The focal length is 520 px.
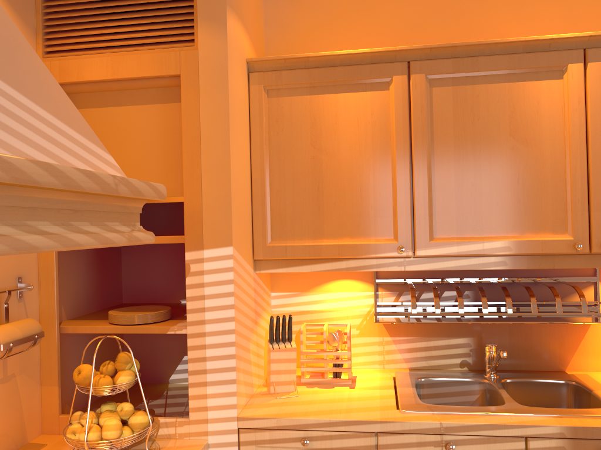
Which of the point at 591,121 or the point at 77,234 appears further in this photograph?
the point at 591,121

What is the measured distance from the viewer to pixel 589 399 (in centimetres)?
185

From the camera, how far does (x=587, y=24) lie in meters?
2.11

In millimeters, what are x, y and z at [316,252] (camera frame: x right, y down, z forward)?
(58, 102, 1937)

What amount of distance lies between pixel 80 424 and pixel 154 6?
1373 millimetres

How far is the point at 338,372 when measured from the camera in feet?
6.72

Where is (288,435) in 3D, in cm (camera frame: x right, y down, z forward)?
(-4, 68, 168)

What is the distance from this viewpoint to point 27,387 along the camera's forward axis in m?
1.74

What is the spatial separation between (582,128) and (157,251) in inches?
70.4

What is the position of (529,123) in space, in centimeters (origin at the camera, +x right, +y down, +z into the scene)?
(81, -36, 184)

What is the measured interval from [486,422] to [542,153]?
933 millimetres

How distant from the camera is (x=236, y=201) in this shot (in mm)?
1773

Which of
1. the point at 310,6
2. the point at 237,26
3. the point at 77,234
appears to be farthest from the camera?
the point at 310,6

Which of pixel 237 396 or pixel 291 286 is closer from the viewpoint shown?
pixel 237 396

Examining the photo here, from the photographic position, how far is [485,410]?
1674 mm

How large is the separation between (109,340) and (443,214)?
151 centimetres

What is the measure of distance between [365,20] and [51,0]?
1.24m

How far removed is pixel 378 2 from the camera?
2.24 m

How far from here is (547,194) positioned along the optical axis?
72.0 inches

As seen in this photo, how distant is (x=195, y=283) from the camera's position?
1.73 meters

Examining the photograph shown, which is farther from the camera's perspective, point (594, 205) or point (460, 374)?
point (460, 374)

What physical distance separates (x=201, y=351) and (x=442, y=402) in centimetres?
98

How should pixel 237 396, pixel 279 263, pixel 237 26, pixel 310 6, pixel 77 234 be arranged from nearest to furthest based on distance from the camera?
pixel 77 234 < pixel 237 396 < pixel 237 26 < pixel 279 263 < pixel 310 6
